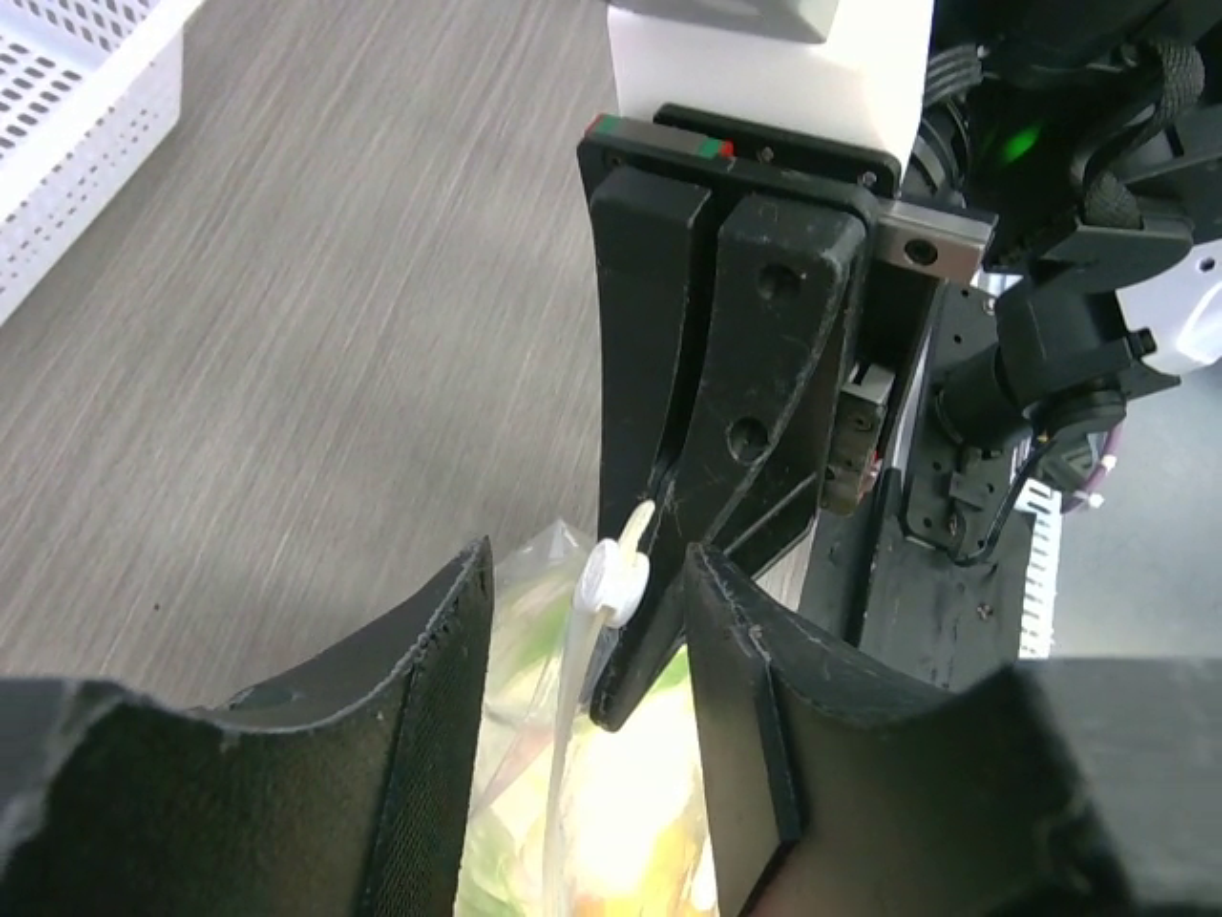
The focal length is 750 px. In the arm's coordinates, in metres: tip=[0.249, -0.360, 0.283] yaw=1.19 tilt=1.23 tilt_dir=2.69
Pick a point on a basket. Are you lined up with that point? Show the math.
Basket: pixel (73, 148)
Going straight down, the gripper lands at: (593, 557)
Error right in the image ≈ -0.200 m
Error up in the image ≈ 0.203 m
Image right, in the arm's axes = (cos(yaw), sin(yaw)) = (cos(1.19), sin(1.19)) = (0.372, 0.928)
Image up, in the arm's axes = (-sin(yaw), cos(yaw)) = (-0.928, 0.372)
Move = error right × image right + error up × image up = -0.200 × (0.372, 0.928) + 0.203 × (-0.928, 0.372) = (-0.263, -0.110) m
Goal = tip + move = (0.249, -0.360) + (-0.263, -0.110) = (-0.014, -0.470) m
Length of the move = √((-0.263)² + (-0.110)²) = 0.285 m
Lined up (within 0.02 m)? 0.285 ≥ 0.02, so no
